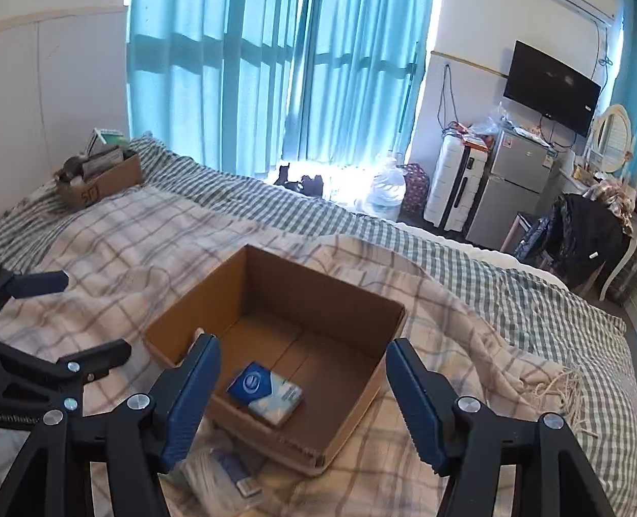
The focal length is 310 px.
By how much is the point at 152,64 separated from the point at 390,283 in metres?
1.15

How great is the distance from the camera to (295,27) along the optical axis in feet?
5.89

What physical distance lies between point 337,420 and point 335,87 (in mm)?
2362

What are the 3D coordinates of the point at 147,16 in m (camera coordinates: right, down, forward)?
(-0.603, -0.880, 0.750)

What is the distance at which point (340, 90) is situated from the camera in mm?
2158

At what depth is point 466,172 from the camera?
1.71m

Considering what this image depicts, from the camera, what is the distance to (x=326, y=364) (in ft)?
1.26

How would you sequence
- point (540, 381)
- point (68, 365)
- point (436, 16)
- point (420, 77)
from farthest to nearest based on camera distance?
point (420, 77), point (436, 16), point (540, 381), point (68, 365)

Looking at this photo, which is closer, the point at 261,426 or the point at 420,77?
the point at 261,426

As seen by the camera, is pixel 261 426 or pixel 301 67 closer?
pixel 261 426

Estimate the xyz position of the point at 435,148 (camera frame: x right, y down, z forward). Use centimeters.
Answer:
(86.0, -79.7, 209.0)

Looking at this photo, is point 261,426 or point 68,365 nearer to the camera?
point 68,365

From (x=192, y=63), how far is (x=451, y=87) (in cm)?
167.6

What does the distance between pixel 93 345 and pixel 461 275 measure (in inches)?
23.59

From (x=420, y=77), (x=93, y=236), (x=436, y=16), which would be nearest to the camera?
(x=93, y=236)

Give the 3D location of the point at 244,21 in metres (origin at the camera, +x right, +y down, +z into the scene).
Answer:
(-0.370, -1.239, 1.260)

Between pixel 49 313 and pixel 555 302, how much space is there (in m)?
0.87

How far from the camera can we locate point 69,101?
1.942 feet

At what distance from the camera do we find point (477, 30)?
1.50 metres

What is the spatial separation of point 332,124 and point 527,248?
5.729 feet

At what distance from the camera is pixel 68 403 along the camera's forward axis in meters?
0.10

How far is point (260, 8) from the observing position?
1317 millimetres

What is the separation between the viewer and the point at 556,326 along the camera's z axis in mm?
457
